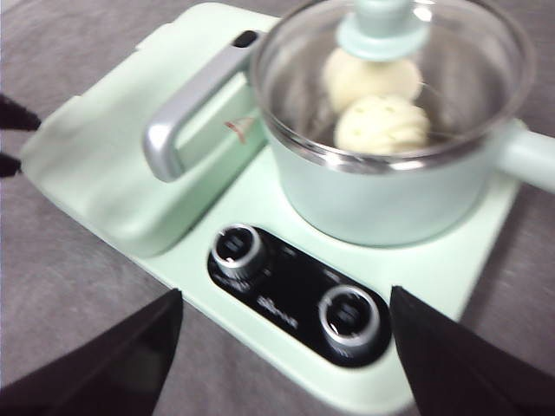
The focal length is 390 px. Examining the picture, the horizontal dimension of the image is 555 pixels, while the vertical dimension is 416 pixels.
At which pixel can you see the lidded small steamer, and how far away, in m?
(381,194), 0.212 m

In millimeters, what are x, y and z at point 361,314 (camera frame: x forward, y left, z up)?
(220, -43, -60)

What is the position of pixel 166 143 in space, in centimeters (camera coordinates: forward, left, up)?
(26.0, 7.8, 4.2)

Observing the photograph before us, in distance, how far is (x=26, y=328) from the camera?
0.33 metres

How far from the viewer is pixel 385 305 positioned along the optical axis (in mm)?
238

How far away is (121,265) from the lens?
0.35m

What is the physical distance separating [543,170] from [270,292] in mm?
171

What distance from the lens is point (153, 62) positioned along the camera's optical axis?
368 millimetres

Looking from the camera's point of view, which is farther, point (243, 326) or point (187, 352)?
point (187, 352)

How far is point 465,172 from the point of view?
0.20 meters

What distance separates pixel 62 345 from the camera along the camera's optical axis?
31.7cm

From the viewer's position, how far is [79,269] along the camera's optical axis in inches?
13.99

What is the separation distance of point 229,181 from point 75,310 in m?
0.17

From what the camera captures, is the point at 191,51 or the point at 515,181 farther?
the point at 191,51

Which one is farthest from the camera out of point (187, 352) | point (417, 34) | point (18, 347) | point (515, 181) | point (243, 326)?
point (18, 347)

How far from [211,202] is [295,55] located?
12.4 cm

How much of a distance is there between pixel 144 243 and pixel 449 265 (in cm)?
20.3

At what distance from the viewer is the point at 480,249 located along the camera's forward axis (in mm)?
250
